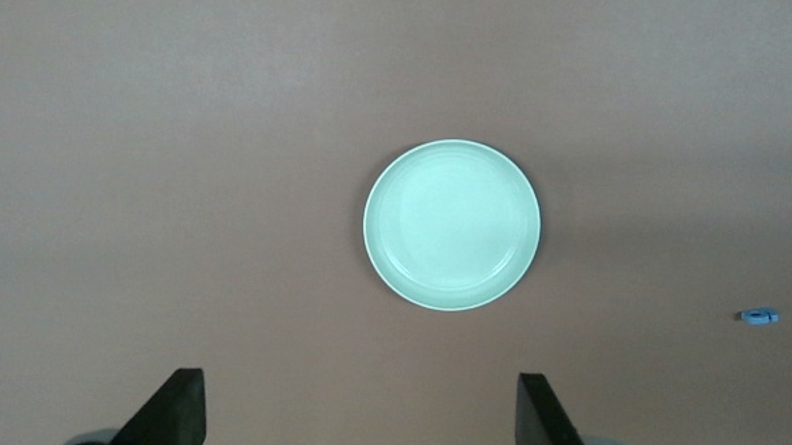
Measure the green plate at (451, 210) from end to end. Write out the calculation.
True size ≈ 19.7 cm
Edges: (390, 286), (513, 164)
Apparent size = √((513 - 390)² + (286 - 164)²) = 173 px
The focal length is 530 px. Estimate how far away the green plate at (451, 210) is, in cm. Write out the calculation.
Distance = focal length × true size / apparent size = 530 × 19.7 / 173 = 60.4 cm
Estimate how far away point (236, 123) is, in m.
0.610
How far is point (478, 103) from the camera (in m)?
0.597
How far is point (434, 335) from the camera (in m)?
0.650
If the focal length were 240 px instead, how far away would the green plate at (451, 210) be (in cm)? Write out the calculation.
Distance = focal length × true size / apparent size = 240 × 19.7 / 173 = 27.3 cm
